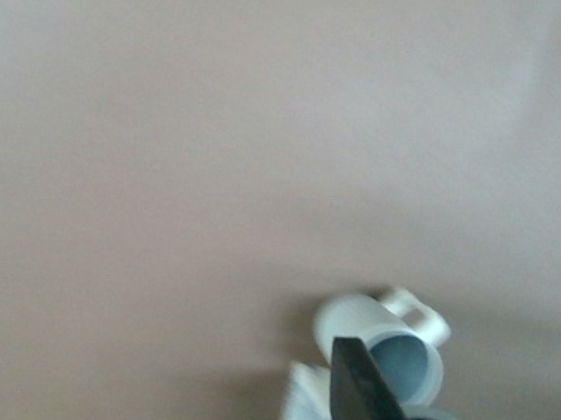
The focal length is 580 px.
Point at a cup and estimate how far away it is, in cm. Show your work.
Position in the image: (399, 330)
Opposite edges: (328, 301), (442, 370)
Span in pixels = √((442 − 328)² + (370 − 301)²) = 133 px
Actual span ≈ 12.3 cm
Distance from the camera = focal length × actual span ÷ span in pixels = 580 × 12.3 ÷ 133 = 53.6 cm
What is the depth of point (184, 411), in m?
0.587
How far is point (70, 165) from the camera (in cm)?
55.3
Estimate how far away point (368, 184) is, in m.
0.579
